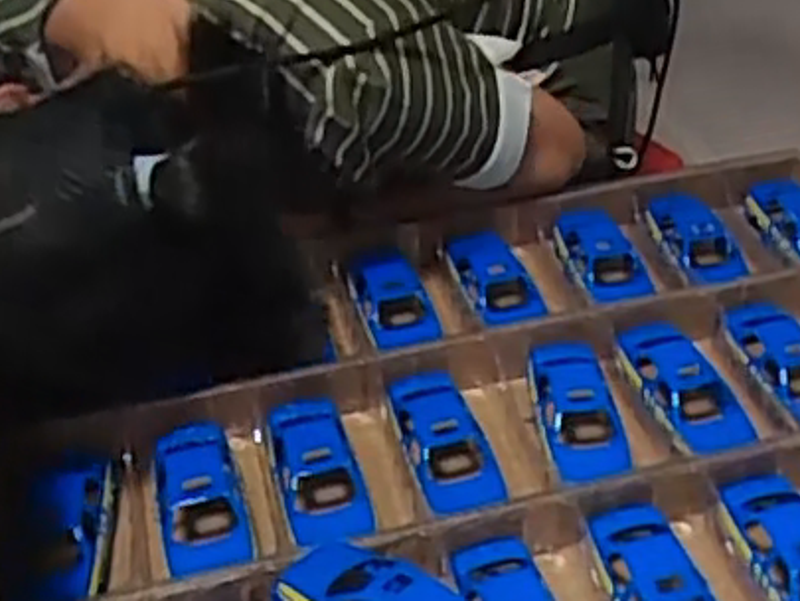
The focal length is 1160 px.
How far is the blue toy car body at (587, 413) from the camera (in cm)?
73.1
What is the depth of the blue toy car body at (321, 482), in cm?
69.7
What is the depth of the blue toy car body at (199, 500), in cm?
67.3
